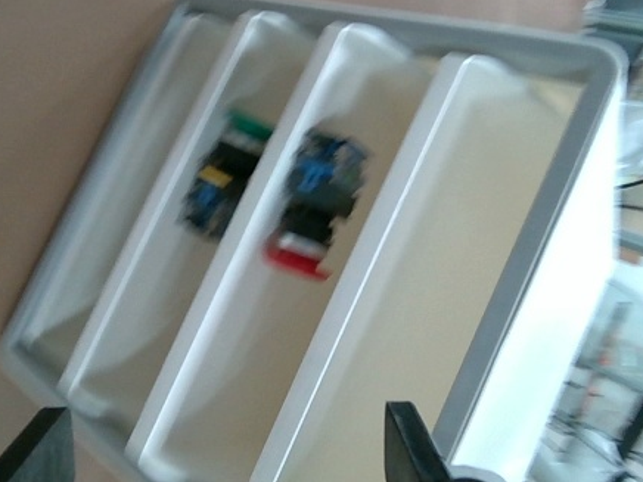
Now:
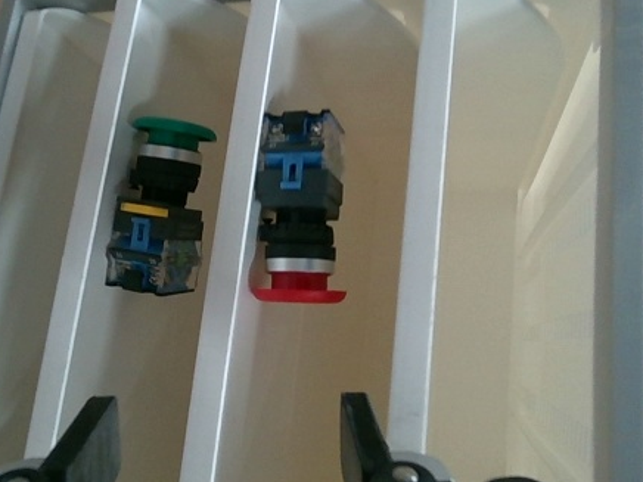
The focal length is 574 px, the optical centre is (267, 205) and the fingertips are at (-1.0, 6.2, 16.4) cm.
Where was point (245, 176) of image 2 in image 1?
[274, 173]
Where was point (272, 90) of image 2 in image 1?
[322, 114]
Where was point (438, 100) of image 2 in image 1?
[412, 157]
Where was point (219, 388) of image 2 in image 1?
[207, 313]
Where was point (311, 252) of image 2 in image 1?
[309, 241]
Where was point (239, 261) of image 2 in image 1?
[244, 234]
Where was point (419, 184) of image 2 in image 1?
[378, 213]
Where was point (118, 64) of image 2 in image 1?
[221, 71]
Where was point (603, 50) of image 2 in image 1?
[557, 144]
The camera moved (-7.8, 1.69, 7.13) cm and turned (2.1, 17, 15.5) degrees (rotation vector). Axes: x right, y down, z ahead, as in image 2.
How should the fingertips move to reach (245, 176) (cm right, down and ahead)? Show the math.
In image 1: (274, 173)
Lens distortion: small
Without the rotation = (274, 173) rotated by (-2.1, -17, -15.5) degrees = (95, 216)
Shift in x = 95 - 245 = -150 px
Pixels from centre = 95 - 267 = -172 px
Depth = (focal length · move right - pixels from centre · move ahead) / shift = (574 · (-7.8) - (-172) · 7.13) / (-150) = (-4477.2 - (-1226.36)) / (-150) = -3250.84 / (-150) = 21.7 cm
Right of the camera = (x - centre x) · depth / focal length = (245 - 267) · 21.7 / 574 = -0.8 cm
Down from the camera = (y - centre y) · depth / focal length = (176 - 205) · 21.7 / 574 = -1.1 cm
From the fingertips = (right, down, depth) - fingertips = (-0.8, -1.1, 21.7) - (-1.0, 6.2, 16.4) = (0.2, -7.3, 5.3) cm
Would closing now pinch that exact spot? no
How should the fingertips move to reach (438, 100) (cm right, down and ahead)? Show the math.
In image 1: (412, 157)
Lens distortion: small
Without the rotation = (412, 157) rotated by (-2.1, -17, -15.5) degrees = (226, 166)
Shift in x = 226 - 438 = -212 px
Pixels from centre = 226 - 267 = -41 px
Depth = (focal length · move right - pixels from centre · move ahead) / shift = (574 · (-7.8) - (-41) · 7.13) / (-212) = (-4477.2 - (-292.33)) / (-212) = -4184.87 / (-212) = 19.7 cm
Right of the camera = (x - centre x) · depth / focal length = (438 - 267) · 19.7 / 574 = 5.9 cm
Down from the camera = (y - centre y) · depth / focal length = (100 - 205) · 19.7 / 574 = -3.6 cm
From the fingertips = (right, down, depth) - fingertips = (5.9, -3.6, 19.7) - (-1.0, 6.2, 16.4) = (6.9, -9.8, 3.3) cm
Would closing now pinch that exact spot? no
